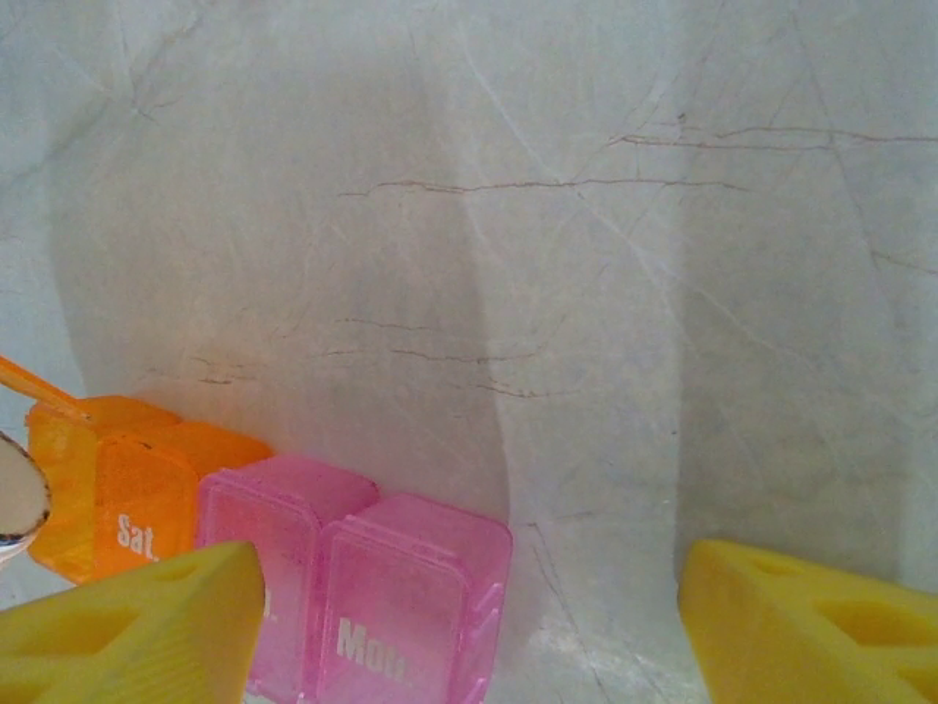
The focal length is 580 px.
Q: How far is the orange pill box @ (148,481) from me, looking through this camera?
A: Approximately 11.3 centimeters
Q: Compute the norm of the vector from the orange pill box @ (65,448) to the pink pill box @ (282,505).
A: Approximately 6.0 centimeters
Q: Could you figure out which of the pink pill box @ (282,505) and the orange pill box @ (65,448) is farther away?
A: The orange pill box
